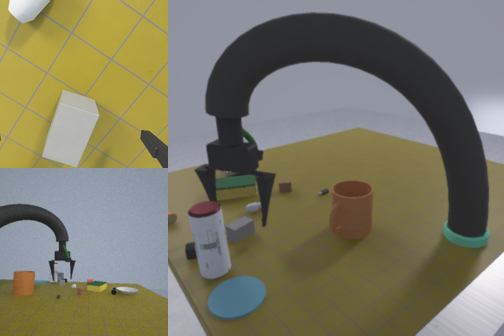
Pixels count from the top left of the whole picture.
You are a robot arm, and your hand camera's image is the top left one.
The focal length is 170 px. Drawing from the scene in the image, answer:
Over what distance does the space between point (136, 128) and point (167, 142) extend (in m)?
0.035

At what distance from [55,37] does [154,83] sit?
9.5 centimetres

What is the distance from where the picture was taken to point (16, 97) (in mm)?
153

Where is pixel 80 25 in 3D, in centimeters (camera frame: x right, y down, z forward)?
(-0.3, -4.8, 13.9)

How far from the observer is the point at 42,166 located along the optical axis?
178mm

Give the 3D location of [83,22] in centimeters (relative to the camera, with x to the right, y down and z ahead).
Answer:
(-0.1, -5.0, 13.8)

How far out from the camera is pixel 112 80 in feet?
0.505

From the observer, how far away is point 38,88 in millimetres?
152

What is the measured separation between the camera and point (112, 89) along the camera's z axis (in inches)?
6.16

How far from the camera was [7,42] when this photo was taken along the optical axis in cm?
13.9

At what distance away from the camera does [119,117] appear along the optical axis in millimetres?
165

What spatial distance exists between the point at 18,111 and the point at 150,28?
0.137 m

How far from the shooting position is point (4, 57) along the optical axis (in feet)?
0.467

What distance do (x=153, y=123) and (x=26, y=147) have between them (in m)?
0.127

